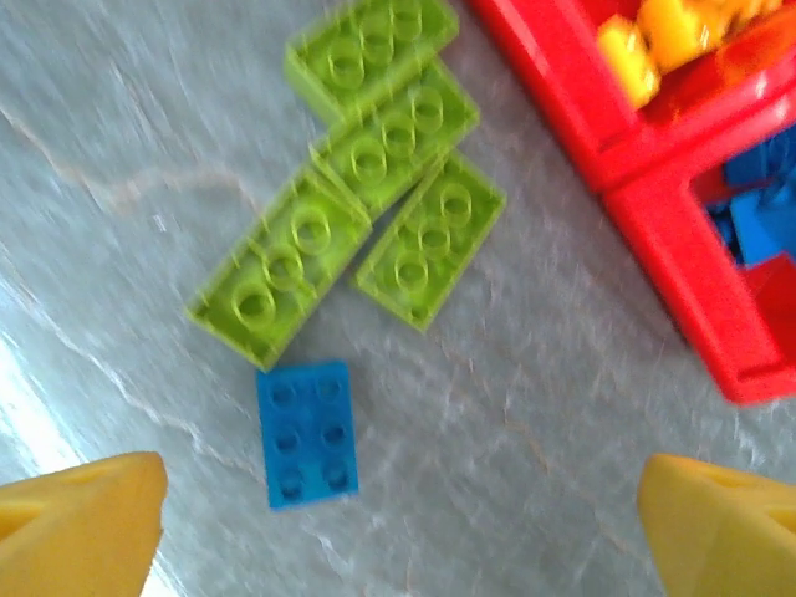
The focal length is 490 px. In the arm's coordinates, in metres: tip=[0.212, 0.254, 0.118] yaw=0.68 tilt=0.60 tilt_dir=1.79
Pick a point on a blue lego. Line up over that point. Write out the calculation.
Blue lego: pixel (305, 401)
Spot straight below the gripper: (334, 411)
Offset right in the image ≈ -0.010 m
Offset up in the image ≈ 0.003 m
Image right, in the arm's axes = (cos(yaw), sin(yaw)) = (cos(0.68), sin(0.68)) = (0.778, 0.629)
Image up, in the arm's axes = (-sin(yaw), cos(yaw)) = (-0.629, 0.778)
Move = offset right × image right + offset up × image up = -0.010 × (0.778, 0.629) + 0.003 × (-0.629, 0.778) = (-0.010, -0.004) m
Target = tip + move = (0.212, 0.254) + (-0.010, -0.004) = (0.202, 0.250) m
Length of the move = √((-0.010)² + (-0.004)²) = 0.011 m
Lined up already (within 0.02 m)? 0.011 < 0.02, so yes
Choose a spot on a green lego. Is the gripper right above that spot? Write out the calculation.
Green lego: pixel (411, 273)
Spot straight below the gripper: (334, 411)
Offset right in the image ≈ 0.027 m
Offset up in the image ≈ 0.050 m
Image right, in the arm's axes = (cos(yaw), sin(yaw)) = (cos(0.68), sin(0.68)) = (0.778, 0.629)
Image up, in the arm's axes = (-sin(yaw), cos(yaw)) = (-0.629, 0.778)
Move = offset right × image right + offset up × image up = 0.027 × (0.778, 0.629) + 0.050 × (-0.629, 0.778) = (-0.010, 0.056) m
Target = tip + move = (0.212, 0.254) + (-0.010, 0.056) = (0.202, 0.310) m
Length of the move = √((-0.010)² + 0.056²) = 0.057 m
Lined up (within 0.02 m)? 0.057 ≥ 0.02, so no
